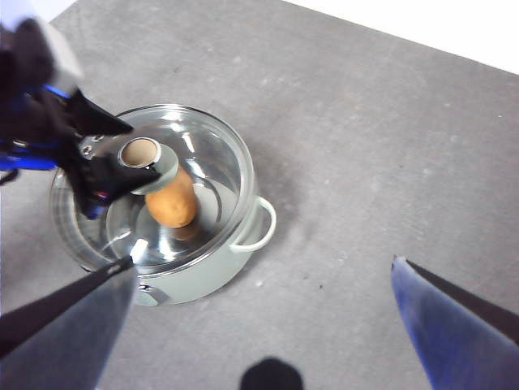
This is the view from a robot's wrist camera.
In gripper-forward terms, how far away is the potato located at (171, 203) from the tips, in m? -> The potato located at (171, 203): 0.313 m.
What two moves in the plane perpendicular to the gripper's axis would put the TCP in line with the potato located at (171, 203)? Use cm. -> Go 11.9 cm to the left and 10.7 cm down.
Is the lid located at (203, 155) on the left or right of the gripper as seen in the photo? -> left
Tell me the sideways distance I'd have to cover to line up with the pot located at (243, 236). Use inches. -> Something like 1.0 in to the left.
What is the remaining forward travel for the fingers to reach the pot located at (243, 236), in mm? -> Around 263 mm forward.
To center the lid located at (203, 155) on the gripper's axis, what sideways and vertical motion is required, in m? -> The in-plane displacement from the gripper axis to the lid located at (203, 155) amounts to 0.088 m to the left and 0.064 m down.
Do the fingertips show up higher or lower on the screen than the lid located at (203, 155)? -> The fingertips are lower in the frame.
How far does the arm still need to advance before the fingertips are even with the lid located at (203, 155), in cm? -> The lid located at (203, 155): 38.7 cm.
